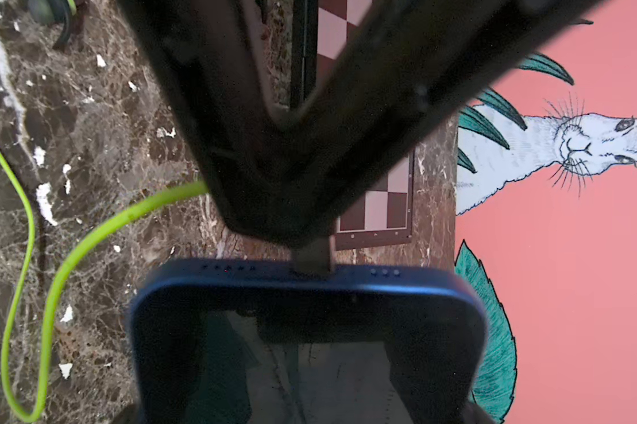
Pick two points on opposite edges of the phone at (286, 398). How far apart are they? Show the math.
Real size ≈ 6.7 cm
Endpoints: (141, 396), (464, 402)
Size in pixels = √((464 − 141)² + (402 − 396)²) = 323 px
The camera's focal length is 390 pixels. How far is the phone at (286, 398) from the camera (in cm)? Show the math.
Depth = focal length × real size / size in pixels = 390 × 6.7 / 323 = 8.1 cm
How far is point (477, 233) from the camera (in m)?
0.53
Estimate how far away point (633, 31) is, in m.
0.41
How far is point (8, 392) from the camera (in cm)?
19.5
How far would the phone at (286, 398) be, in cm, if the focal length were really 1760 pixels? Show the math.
Depth = focal length × real size / size in pixels = 1760 × 6.7 / 323 = 36.5 cm
